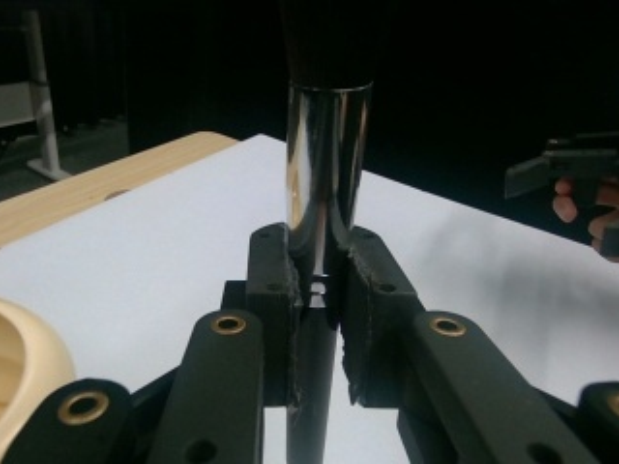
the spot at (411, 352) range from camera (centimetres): 7.2
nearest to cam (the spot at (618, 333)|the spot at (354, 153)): spot at (354, 153)
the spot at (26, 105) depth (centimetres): 150.0
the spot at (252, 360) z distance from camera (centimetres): 6.2
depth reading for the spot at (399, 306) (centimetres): 7.7
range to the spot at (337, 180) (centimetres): 8.2
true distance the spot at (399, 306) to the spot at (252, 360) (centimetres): 2.9
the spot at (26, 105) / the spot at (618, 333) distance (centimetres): 183.6
